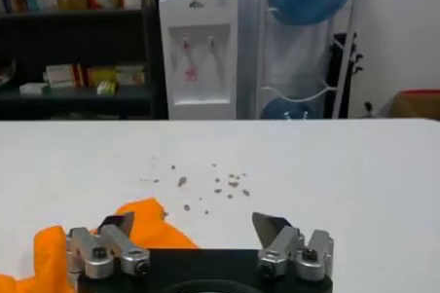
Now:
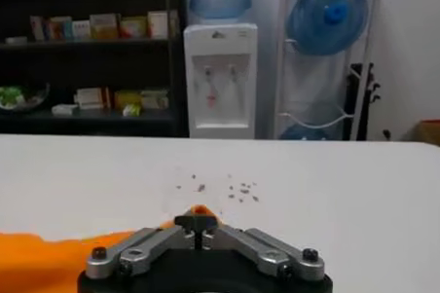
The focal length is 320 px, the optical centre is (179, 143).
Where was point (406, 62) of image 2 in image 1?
[388, 32]
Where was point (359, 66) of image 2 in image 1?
[343, 36]
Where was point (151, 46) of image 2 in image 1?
[124, 17]
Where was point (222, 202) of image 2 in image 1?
[207, 199]
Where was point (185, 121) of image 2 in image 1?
[163, 99]
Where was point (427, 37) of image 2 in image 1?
[410, 5]
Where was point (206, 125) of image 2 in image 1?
[185, 101]
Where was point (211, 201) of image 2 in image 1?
[194, 197]
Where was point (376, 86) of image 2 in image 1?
[358, 56]
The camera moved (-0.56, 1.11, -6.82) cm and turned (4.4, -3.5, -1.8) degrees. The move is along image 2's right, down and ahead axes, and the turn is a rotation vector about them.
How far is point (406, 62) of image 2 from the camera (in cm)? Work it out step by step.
In image 1: (388, 32)
Lens distortion: small
Without the rotation = (388, 32) rotated by (-4.4, 3.5, 1.8) degrees = (415, 62)
Parallax in x = 415 - 406 = 9 px, too small to triangulate
Estimated depth: about 154.3 cm
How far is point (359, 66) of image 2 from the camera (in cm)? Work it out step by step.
In image 1: (343, 36)
Lens distortion: small
Without the rotation = (343, 36) rotated by (-4.4, 3.5, 1.8) degrees = (367, 65)
Parallax in x = 367 - 359 = 8 px, too small to triangulate
Estimated depth: about 148.8 cm
